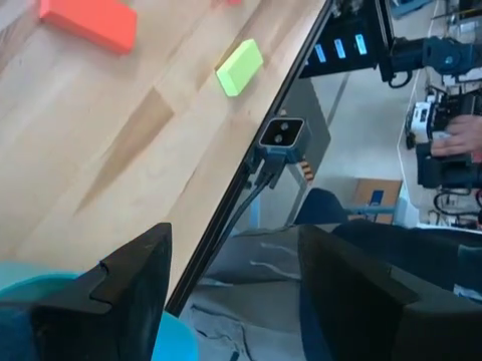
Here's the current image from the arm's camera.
1. In 'from the camera, the green block at [236, 71] is on the ___ of the orange block at [100, 20]', which option is incorrect, left or right?
left
2. If this photo were flipped horizontally, which side of the orange block at [100, 20] would the green block at [236, 71] appear on, right or left?
left
